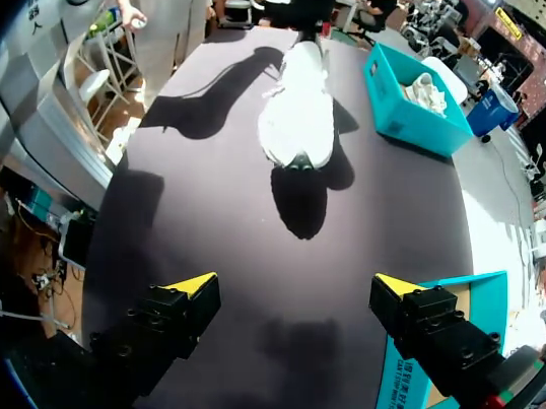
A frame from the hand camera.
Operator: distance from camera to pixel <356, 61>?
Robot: Approximately 68.4 centimetres
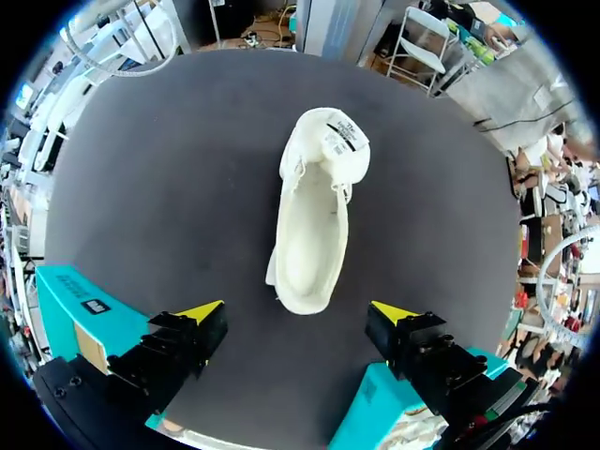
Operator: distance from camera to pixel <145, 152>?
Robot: Approximately 29.2 centimetres
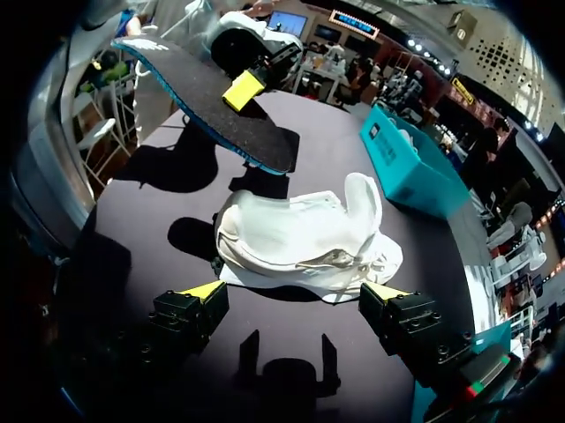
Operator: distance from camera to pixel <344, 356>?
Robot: Approximately 20.4 centimetres
